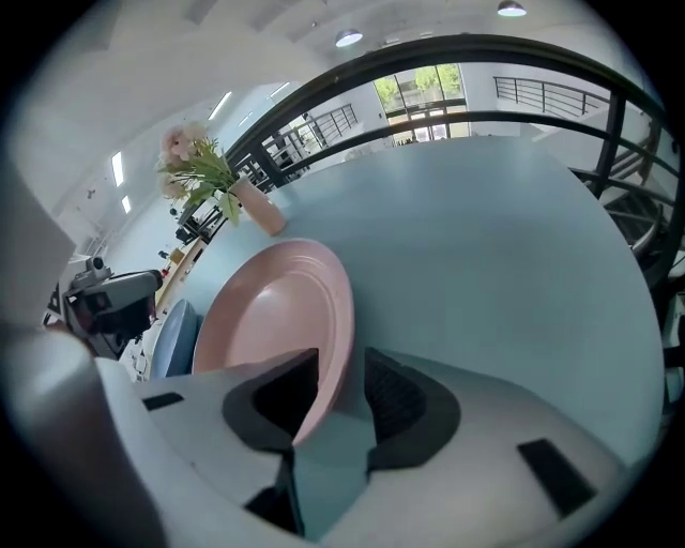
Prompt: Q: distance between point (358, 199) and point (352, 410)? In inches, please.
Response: Somewhere around 11.6 inches.

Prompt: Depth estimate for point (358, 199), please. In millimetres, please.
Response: About 275 millimetres from the camera.

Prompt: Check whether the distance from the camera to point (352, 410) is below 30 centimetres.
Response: yes

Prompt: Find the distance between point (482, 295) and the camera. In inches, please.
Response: About 4.4 inches.

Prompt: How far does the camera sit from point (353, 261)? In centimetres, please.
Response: I'd say 19.7 centimetres.

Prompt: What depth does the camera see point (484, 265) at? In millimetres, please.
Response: I'd say 124 millimetres.

